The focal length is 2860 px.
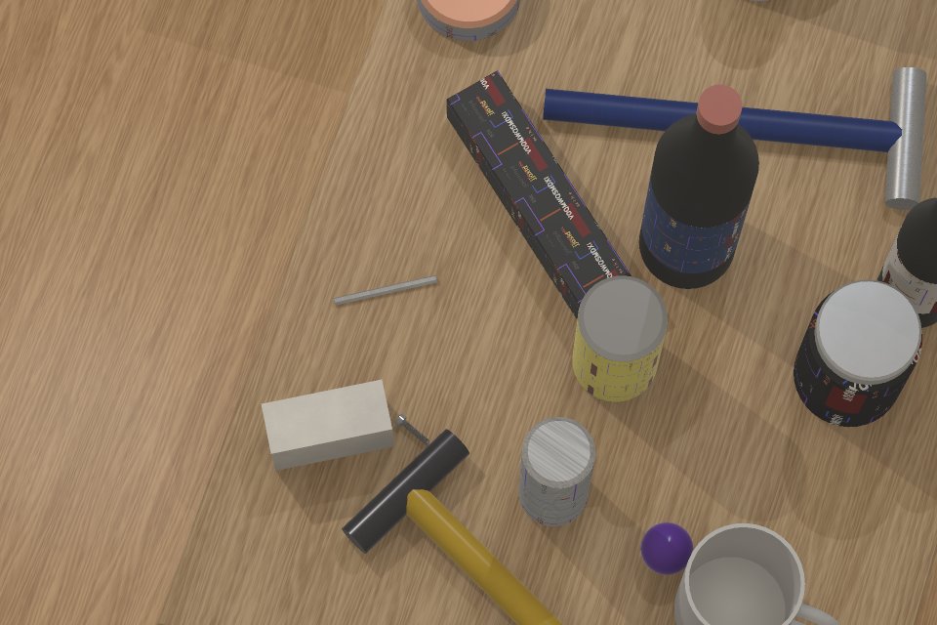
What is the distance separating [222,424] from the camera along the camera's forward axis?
2.999 m

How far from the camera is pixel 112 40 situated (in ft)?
10.248

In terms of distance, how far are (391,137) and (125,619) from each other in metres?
0.858

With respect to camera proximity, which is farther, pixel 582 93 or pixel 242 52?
pixel 242 52

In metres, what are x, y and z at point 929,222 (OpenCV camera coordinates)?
(0.332, -0.065, 2.064)

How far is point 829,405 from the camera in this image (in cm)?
215.9

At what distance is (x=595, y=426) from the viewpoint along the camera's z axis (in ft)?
7.229

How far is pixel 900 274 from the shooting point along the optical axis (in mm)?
2139

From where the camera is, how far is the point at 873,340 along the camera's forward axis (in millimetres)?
2090

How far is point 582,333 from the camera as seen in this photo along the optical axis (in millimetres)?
2101

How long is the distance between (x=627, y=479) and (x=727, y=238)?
204 millimetres

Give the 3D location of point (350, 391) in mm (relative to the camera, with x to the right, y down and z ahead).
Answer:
(-89, 59, 2156)

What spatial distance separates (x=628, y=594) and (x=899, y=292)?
1.007 feet

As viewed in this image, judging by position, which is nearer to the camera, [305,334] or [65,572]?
[305,334]

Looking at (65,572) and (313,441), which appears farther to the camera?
(65,572)

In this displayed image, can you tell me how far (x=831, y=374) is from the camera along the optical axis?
82.71 inches

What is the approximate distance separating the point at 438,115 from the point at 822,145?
0.304 metres
